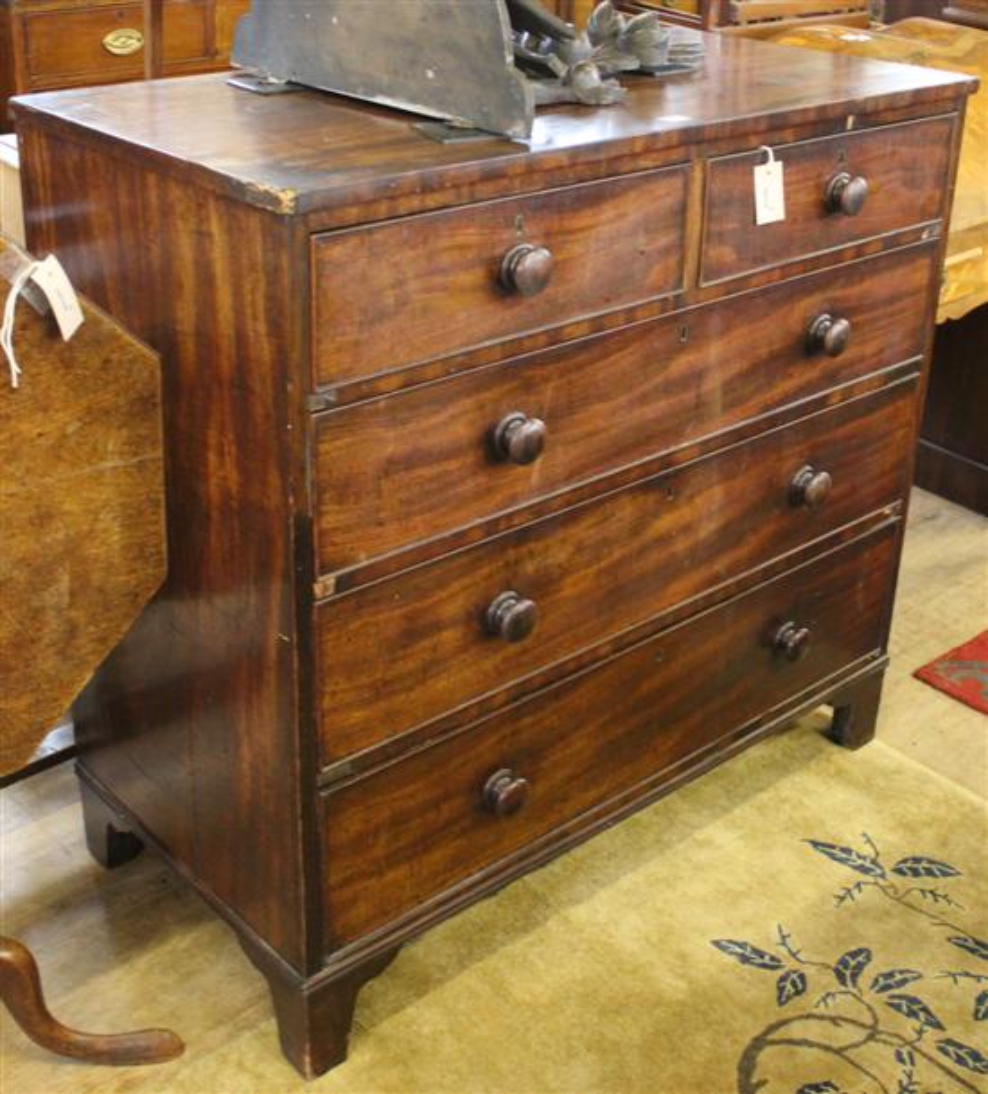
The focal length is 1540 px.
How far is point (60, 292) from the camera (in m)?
1.631
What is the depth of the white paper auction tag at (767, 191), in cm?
204.4
